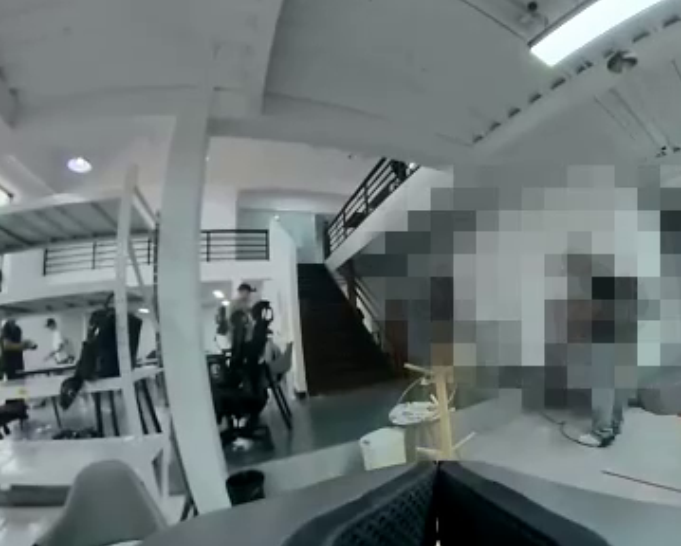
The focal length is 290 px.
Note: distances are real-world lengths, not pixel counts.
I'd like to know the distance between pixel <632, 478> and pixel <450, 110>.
308.8 cm.
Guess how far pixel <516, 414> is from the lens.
235.5 cm.
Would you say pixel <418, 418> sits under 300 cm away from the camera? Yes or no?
Yes.
